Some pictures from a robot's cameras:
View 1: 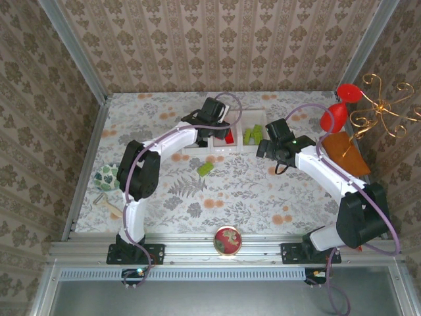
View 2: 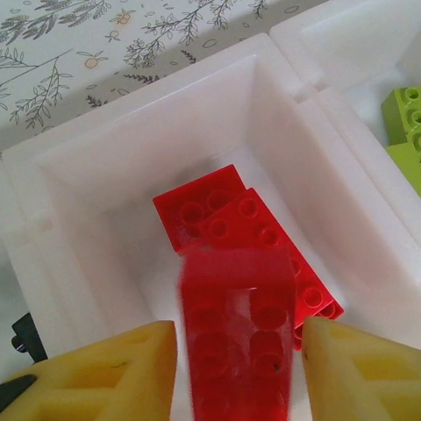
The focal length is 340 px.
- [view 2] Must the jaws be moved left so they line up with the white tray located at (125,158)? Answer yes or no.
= yes
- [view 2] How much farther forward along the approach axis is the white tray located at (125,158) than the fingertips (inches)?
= 3.3
